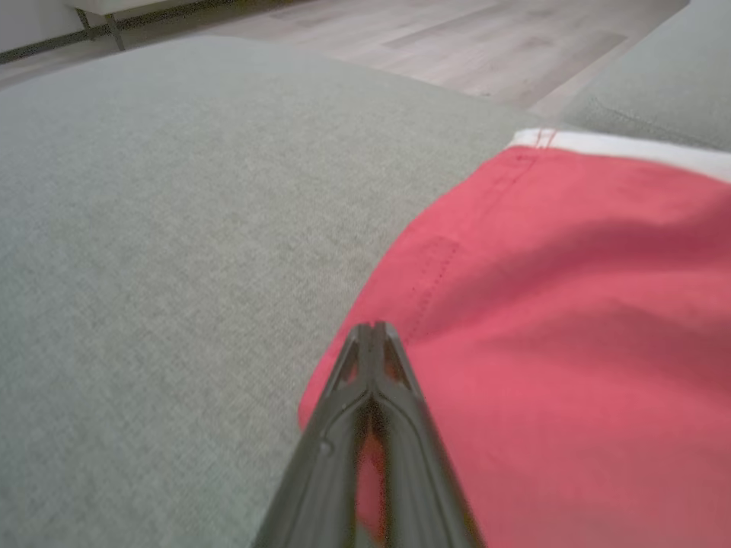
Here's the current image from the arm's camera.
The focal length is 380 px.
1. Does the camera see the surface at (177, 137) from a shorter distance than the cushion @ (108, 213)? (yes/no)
no
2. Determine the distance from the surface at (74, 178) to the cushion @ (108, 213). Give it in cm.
5 cm
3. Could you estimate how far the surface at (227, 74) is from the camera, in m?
0.35 m
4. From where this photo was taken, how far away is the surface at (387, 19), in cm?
198 cm
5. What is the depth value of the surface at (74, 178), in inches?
9 in
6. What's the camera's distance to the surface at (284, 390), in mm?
117 mm
